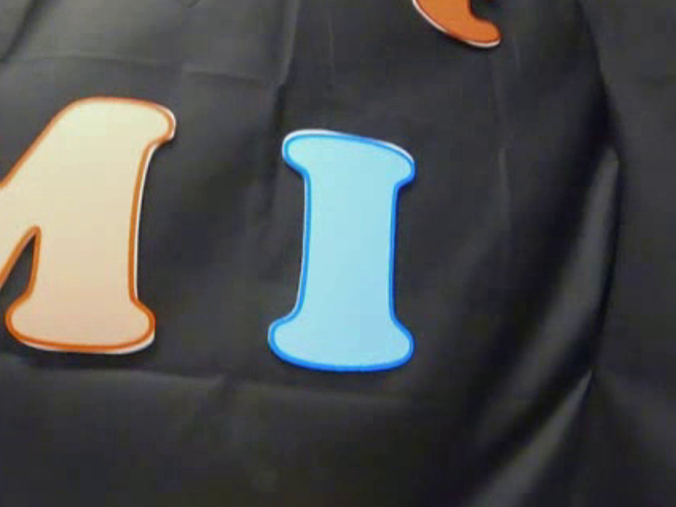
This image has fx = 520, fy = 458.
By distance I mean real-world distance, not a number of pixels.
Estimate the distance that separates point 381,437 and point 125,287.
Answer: 34.1 cm
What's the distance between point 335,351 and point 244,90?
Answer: 36.2 cm
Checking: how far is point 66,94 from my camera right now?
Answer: 48.7 cm
